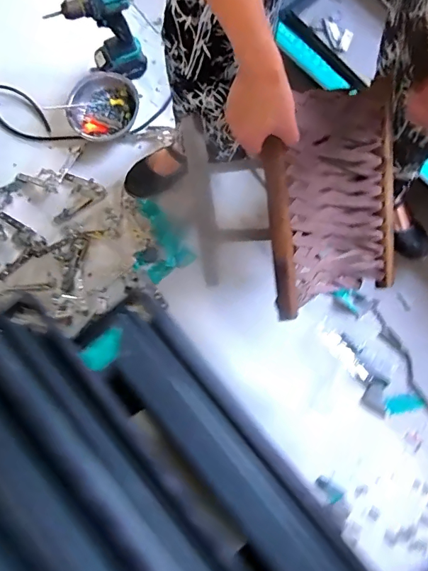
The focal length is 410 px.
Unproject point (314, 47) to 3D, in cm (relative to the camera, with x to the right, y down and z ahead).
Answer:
(24.7, -58.6, 102.0)

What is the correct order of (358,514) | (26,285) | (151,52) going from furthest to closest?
(151,52), (26,285), (358,514)

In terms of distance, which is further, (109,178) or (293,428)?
(109,178)

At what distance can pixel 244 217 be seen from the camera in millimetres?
1027

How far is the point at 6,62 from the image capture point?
121.7cm

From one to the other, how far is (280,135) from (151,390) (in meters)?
0.344

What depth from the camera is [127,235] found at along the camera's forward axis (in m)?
1.032

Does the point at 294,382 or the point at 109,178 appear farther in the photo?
the point at 109,178

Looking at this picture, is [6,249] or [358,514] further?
[6,249]

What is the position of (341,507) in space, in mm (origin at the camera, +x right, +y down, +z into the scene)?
(277, 484, 900)

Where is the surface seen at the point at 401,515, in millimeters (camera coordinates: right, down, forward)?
(413, 506, 910)

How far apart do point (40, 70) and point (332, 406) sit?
1270 mm

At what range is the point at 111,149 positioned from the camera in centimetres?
107.5

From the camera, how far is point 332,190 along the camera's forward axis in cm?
62.3

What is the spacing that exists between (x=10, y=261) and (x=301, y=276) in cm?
77.3

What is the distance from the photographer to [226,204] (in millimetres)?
1028

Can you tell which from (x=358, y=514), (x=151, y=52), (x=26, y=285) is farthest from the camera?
(x=151, y=52)

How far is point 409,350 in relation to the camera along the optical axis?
965 millimetres

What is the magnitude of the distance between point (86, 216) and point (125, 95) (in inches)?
13.37

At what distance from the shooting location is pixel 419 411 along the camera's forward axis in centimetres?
93.8

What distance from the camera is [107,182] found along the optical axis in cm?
104.7

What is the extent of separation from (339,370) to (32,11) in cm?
133.9

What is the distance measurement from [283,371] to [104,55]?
0.898 metres
